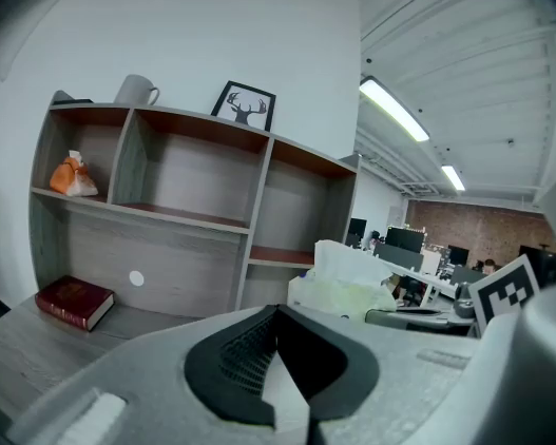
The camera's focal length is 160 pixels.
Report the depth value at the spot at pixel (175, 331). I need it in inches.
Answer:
It's roughly 2.5 in from the lens.
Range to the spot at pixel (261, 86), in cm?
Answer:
Close to 40.7 cm.
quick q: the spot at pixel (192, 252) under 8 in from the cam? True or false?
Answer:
false
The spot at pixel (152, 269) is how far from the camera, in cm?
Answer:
The camera is 38.0 cm from the spot at pixel (152, 269).
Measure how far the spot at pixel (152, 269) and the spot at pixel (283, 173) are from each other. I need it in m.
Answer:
Close to 0.479 m.
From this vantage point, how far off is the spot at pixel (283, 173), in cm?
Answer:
It's 46.8 cm away.
